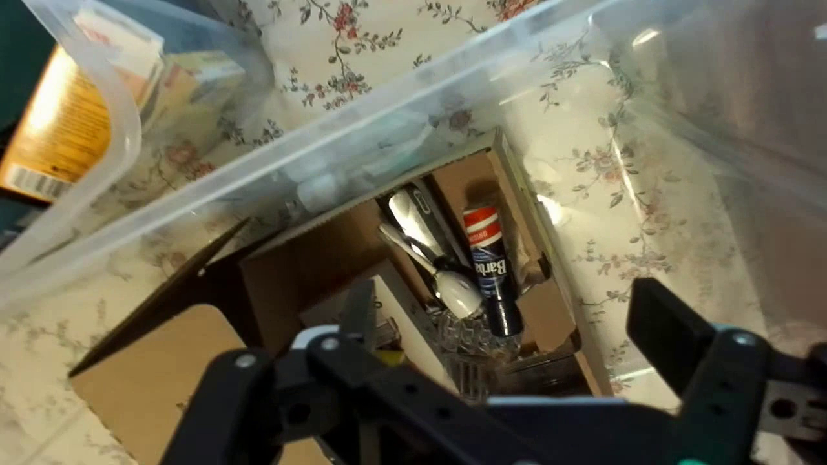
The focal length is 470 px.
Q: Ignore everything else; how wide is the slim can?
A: 3.1 cm
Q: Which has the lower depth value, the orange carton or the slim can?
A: The orange carton
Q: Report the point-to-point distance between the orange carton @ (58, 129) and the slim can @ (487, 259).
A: 33.2 cm
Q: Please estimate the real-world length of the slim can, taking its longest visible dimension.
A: 12.6 cm
